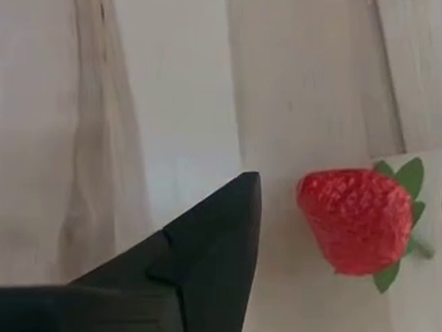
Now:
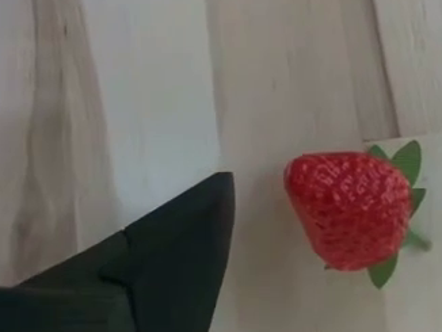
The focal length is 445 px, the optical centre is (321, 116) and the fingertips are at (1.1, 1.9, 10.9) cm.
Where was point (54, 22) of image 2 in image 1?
[95, 47]
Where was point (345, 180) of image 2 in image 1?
[350, 195]
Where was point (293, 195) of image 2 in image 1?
[304, 209]
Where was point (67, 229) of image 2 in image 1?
[107, 232]
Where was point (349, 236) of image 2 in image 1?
[354, 245]
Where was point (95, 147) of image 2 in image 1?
[131, 158]
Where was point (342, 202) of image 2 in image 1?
[348, 215]
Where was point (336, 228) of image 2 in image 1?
[343, 238]
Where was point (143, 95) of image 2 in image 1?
[173, 113]
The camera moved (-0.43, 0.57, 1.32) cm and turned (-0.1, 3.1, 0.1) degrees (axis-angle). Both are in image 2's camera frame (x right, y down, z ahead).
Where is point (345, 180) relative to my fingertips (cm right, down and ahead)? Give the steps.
In image 1: (350, 195)
Lens distortion: small
With the camera's turn undone = (350, 195) rotated by (0.1, -3.1, -0.1) degrees = (326, 194)
Parallax in x = 326 - 345 = -19 px
Pixels from centre = 326 - 321 = 5 px
Depth = (focal length × move right - pixels from centre × move ahead) / parallax = (445 × (-0.43) - 5 × 1.32) / (-19) = (-191.35 - 6.6) / (-19) = -197.95 / (-19) = 10.4 cm
Right of the camera = (x - centre x) × depth / focal length = (345 - 321) × 10.4 / 445 = 0.6 cm
Down from the camera = (y - centre y) × depth / focal length = (180 - 116) × 10.4 / 445 = 1.5 cm
From the fingertips = (right, down, depth) - fingertips = (0.6, 1.5, 10.4) - (1.1, 1.9, 10.9) = (-0.5, -0.4, -0.5) cm
Would closing now pinch that exact spot? yes
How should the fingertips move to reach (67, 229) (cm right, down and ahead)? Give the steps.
In image 1: (107, 232)
Lens distortion: small
With the camera's turn undone = (107, 232) rotated by (0.1, -3.1, -0.1) degrees = (77, 235)
Parallax in x = 77 - 67 = 10 px
Pixels from centre = 77 - 321 = -244 px
Depth = (focal length × move right - pixels from centre × move ahead) / parallax = (445 × (-0.43) - (-244) × 1.32) / 10 = (-191.35 - (-322.08)) / 10 = 130.73 / 10 = 13.1 cm
Right of the camera = (x - centre x) × depth / focal length = (67 - 321) × 13.1 / 445 = -7.5 cm
Down from the camera = (y - centre y) × depth / focal length = (229 - 116) × 13.1 / 445 = 3.3 cm
From the fingertips = (right, down, depth) - fingertips = (-7.5, 3.3, 13.1) - (1.1, 1.9, 10.9) = (-8.6, 1.4, 2.2) cm
Would closing now pinch that exact spot? no
